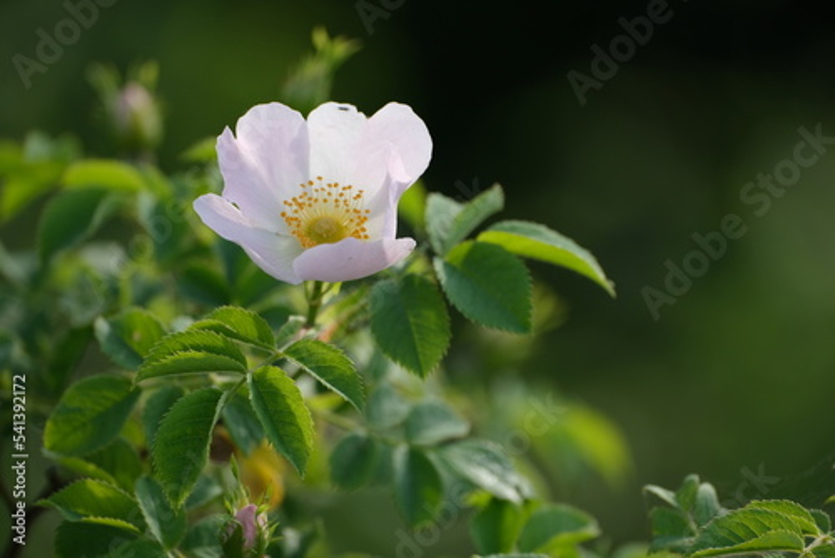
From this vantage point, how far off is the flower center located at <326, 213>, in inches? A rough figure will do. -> Around 13in.
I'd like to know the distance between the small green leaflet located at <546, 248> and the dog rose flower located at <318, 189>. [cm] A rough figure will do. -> Around 5cm.
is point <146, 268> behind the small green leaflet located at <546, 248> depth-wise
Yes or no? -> Yes.
